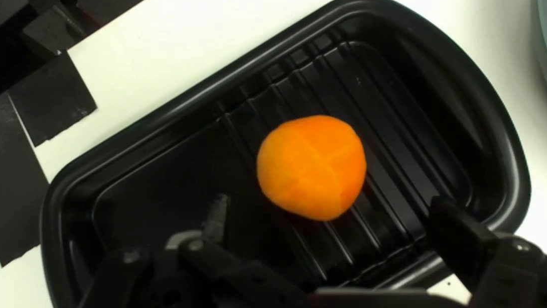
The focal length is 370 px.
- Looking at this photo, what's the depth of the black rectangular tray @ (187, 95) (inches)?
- 8.1 in
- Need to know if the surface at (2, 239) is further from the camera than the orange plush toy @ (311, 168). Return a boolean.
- true
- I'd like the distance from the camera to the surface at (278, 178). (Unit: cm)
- 18.0 cm
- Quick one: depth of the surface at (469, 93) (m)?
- 0.200 m
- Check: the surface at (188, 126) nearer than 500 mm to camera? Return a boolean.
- true
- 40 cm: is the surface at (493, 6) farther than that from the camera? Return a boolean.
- false
